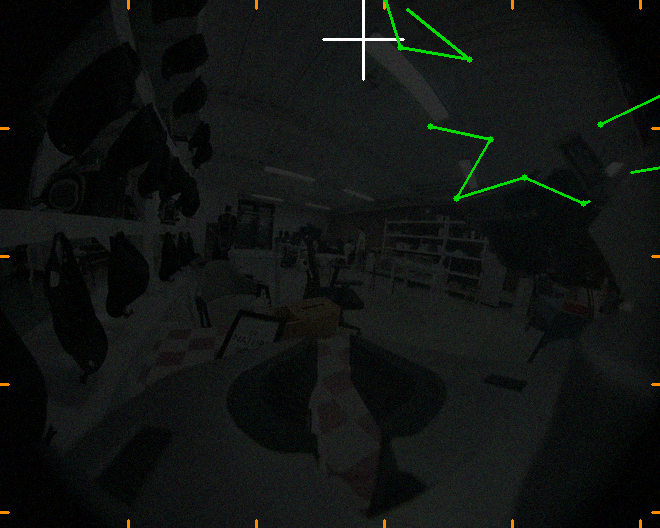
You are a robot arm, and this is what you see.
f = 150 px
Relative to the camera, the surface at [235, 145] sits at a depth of 8 feet.
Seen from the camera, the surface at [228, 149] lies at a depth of 8 feet.
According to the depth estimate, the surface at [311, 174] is 13 feet from the camera.
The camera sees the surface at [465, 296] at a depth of 10 feet.
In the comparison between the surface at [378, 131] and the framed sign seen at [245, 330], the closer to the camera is the framed sign seen at [245, 330].
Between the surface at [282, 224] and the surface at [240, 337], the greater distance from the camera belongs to the surface at [282, 224].
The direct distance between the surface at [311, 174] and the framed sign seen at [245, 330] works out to 15 feet.
